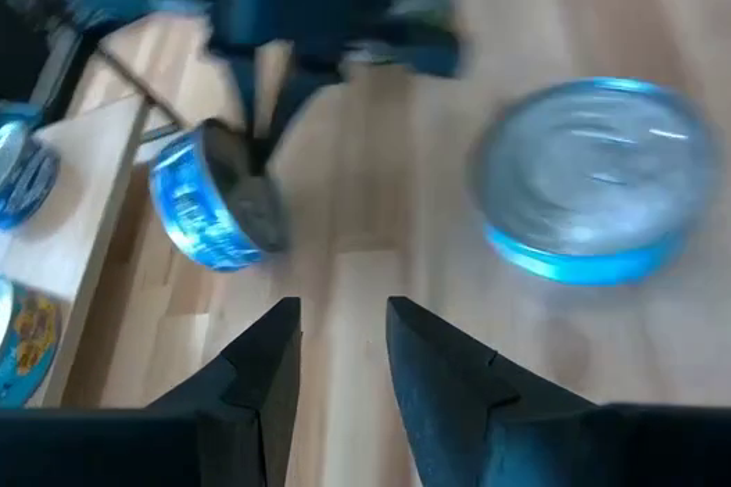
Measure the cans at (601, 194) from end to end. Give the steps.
Real size ≈ 8.9 cm
Edge pixels: (573, 80), (623, 281)
Size in the image = √((623 - 573)² + (281 - 80)²) = 207 px
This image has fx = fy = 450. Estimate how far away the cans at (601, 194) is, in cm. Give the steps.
Distance from the camera = focal length · real size / size in the image = 450 · 8.9 / 207 = 19.3 cm
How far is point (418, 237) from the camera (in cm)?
23.7
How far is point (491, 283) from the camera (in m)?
0.21
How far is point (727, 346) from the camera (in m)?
0.16
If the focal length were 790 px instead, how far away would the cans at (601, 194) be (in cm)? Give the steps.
Distance from the camera = focal length · real size / size in the image = 790 · 8.9 / 207 = 34.0 cm
